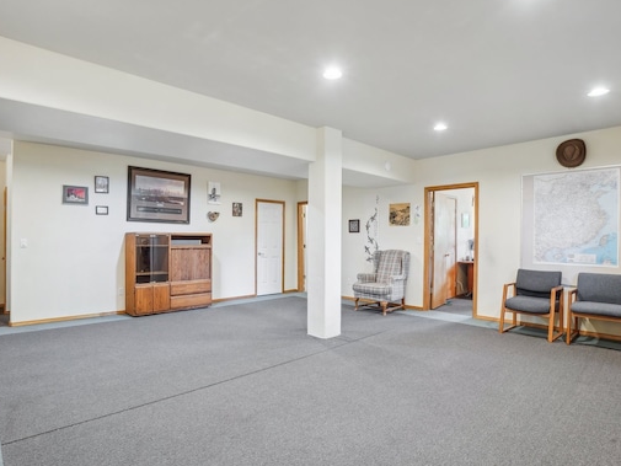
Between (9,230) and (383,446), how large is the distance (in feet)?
19.9

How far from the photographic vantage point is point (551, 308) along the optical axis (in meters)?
4.61

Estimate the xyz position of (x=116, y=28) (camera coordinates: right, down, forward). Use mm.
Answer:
(-1381, -1444, 2584)

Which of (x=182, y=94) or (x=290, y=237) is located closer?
(x=182, y=94)

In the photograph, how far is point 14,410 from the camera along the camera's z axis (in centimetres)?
258

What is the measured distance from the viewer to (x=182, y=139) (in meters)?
3.79

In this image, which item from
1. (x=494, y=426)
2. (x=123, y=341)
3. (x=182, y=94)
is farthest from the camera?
(x=123, y=341)

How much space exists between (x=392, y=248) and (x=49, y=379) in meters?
5.73

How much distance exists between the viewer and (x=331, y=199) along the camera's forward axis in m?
4.82

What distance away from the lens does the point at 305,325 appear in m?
5.38

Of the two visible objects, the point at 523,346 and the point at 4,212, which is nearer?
the point at 523,346

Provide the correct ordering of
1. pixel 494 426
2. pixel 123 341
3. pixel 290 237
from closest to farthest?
pixel 494 426, pixel 123 341, pixel 290 237

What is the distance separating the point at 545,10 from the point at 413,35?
80cm

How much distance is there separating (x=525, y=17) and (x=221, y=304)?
6.19 metres

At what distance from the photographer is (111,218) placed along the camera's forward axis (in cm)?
595

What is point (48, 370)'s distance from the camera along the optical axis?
338cm

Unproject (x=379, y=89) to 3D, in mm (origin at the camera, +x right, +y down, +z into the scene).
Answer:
(669, -1409, 3669)

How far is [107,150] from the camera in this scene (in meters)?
5.82

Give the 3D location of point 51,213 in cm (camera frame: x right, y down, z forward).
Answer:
(-393, -29, 538)

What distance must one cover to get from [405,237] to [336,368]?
3.97 metres

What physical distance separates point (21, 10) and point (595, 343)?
656 centimetres

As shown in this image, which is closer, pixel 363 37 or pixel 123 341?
pixel 363 37

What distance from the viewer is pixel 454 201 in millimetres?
8117
